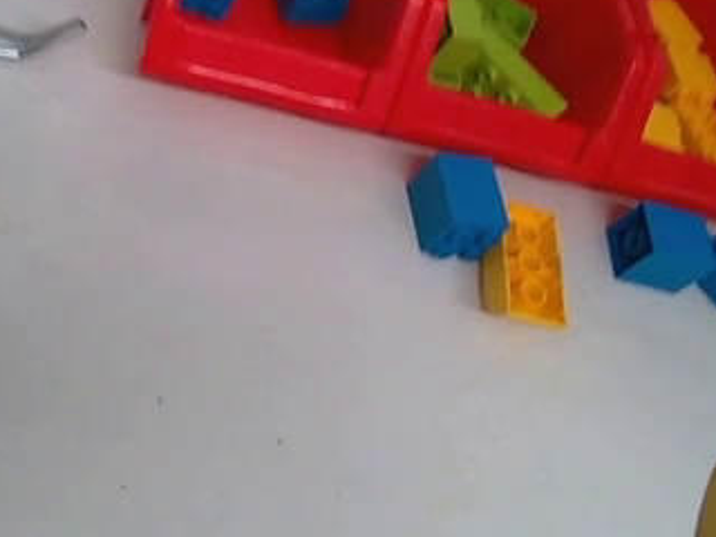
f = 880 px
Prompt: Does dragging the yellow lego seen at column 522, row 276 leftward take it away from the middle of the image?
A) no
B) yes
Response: A

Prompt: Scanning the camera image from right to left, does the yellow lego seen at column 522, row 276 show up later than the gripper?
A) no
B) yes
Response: A

